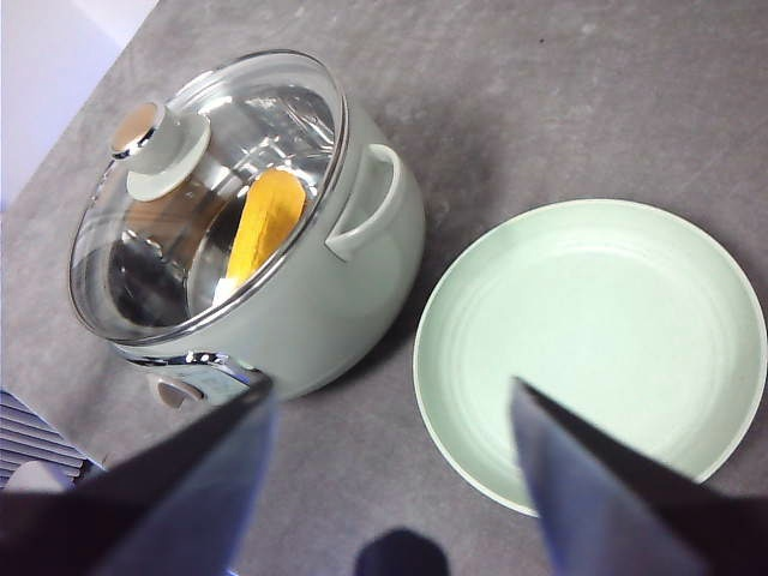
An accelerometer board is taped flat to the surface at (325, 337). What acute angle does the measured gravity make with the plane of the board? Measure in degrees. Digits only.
3
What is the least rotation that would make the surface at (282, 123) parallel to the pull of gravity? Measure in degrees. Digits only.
16
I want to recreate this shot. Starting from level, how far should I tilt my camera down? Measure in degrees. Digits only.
50
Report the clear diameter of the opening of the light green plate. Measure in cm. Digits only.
18.5
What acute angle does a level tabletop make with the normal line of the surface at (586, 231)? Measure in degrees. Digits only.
51
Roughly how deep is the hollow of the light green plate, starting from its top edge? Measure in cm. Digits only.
2.1
